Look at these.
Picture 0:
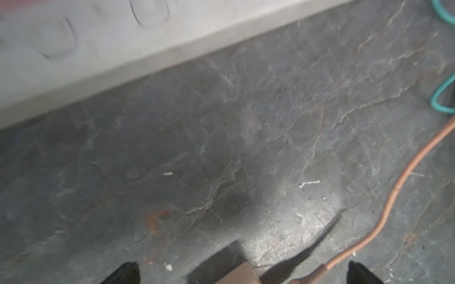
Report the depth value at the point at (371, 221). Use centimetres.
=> 15.3 cm
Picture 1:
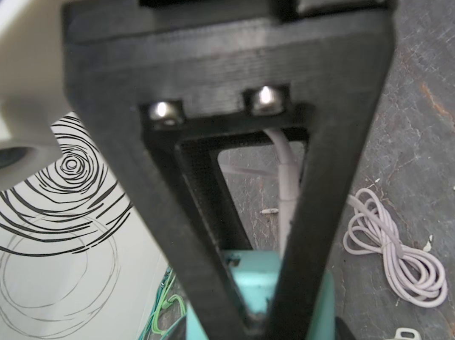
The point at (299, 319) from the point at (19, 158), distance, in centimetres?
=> 10.7 cm
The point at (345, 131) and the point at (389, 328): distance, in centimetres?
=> 26.2 cm
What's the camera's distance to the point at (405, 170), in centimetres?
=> 27.8 cm
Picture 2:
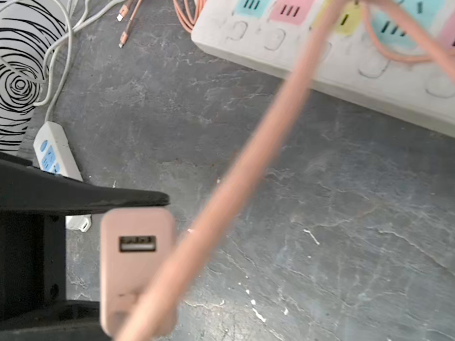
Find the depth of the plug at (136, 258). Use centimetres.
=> 10.2 cm
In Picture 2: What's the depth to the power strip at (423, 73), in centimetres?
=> 22.9 cm
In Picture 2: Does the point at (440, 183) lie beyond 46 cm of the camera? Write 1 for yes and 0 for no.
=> 0
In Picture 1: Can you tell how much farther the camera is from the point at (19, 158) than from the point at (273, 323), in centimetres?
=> 4.6 cm
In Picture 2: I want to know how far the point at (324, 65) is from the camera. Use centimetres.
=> 26.5 cm
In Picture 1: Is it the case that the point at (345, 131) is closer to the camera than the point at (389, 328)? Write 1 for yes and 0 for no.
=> 1
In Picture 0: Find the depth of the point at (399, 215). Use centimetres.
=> 15.6 cm
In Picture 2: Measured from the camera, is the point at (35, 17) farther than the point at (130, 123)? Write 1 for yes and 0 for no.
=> 1
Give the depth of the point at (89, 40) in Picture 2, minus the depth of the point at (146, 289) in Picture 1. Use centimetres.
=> -10.6 cm
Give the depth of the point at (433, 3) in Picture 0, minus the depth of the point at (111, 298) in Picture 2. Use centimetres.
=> 5.7 cm
